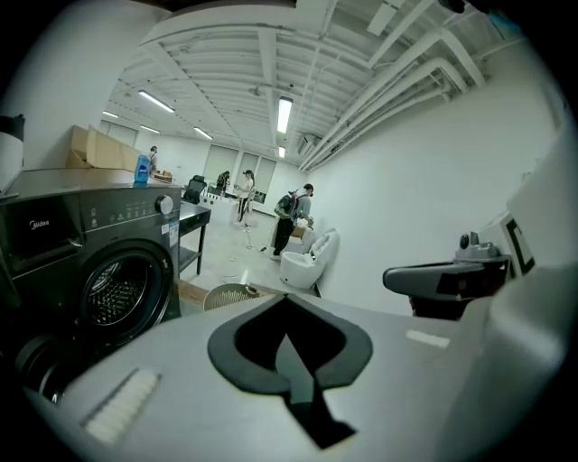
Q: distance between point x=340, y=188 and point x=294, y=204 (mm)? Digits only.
883

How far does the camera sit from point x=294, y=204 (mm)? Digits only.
2186

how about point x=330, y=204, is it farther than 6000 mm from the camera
No

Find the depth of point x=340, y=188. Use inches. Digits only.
88.3

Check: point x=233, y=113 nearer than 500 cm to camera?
Yes

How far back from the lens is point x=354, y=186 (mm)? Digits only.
1826

